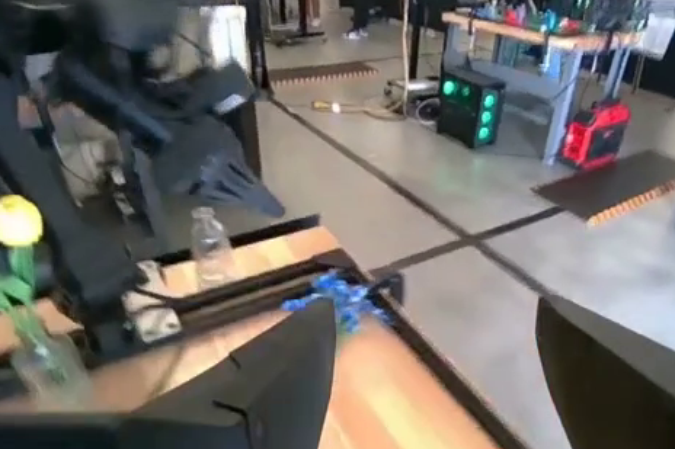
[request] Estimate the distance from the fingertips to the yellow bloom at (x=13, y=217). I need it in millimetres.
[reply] 448
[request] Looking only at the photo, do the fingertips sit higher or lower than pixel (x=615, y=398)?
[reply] higher
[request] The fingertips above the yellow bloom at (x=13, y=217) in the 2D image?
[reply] no
